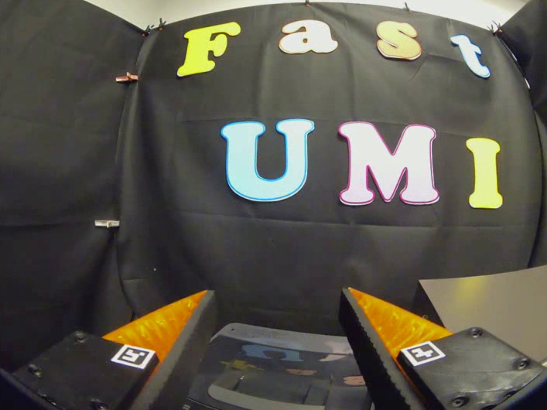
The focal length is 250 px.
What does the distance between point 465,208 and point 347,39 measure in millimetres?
670

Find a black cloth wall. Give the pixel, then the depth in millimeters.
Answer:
[319, 245], 608 millimeters

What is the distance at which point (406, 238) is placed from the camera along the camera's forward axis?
1.875 ft

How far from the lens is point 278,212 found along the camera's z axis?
2.069ft

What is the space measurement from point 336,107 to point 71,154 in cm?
83.9

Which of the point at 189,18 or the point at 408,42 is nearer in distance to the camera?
the point at 408,42

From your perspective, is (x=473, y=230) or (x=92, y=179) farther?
(x=92, y=179)

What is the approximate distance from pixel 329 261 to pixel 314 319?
0.189 m

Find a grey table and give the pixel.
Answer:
[521, 309]

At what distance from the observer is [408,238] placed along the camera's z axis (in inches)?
22.46

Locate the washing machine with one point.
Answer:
[273, 401]

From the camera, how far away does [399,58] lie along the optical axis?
57.1 centimetres

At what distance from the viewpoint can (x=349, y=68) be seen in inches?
23.69

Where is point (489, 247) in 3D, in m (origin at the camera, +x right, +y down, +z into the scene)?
(0.614, 0.149, 0.520)

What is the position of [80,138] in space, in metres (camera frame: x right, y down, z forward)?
(-0.652, -0.243, 0.639)

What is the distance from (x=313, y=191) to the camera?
2.021 feet

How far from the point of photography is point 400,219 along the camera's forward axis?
577mm

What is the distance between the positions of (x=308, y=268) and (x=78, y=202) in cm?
75.5

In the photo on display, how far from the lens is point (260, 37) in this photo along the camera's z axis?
2.152 feet
